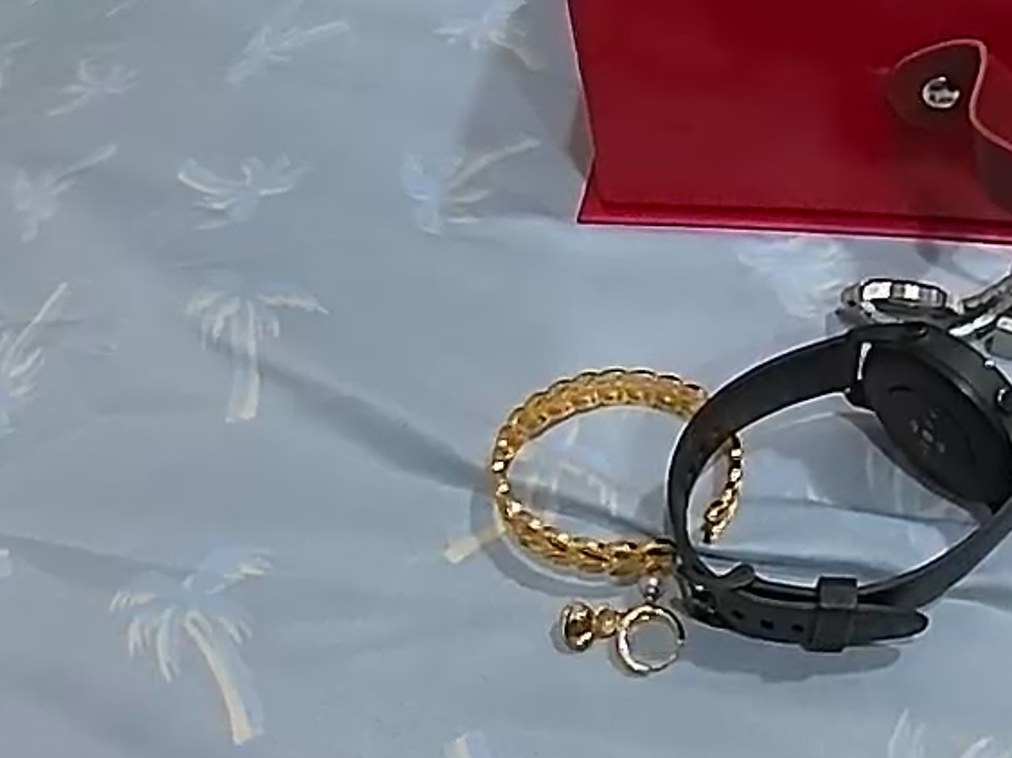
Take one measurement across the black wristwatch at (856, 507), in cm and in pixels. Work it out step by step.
Physical size ≈ 6.6 cm
Edges: (824, 341), (882, 642)
Apparent size = √((882 - 824)² + (642 - 341)²) = 307 px
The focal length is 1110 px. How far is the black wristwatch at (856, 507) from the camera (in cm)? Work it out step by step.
Distance = focal length × physical size / apparent size = 1110 × 6.6 / 307 = 23.9 cm
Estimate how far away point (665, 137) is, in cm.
29.3
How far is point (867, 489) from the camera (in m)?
0.249
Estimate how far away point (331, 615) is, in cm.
24.3
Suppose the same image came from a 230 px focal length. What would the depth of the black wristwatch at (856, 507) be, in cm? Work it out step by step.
Distance = focal length × physical size / apparent size = 230 × 6.6 / 307 = 4.9 cm
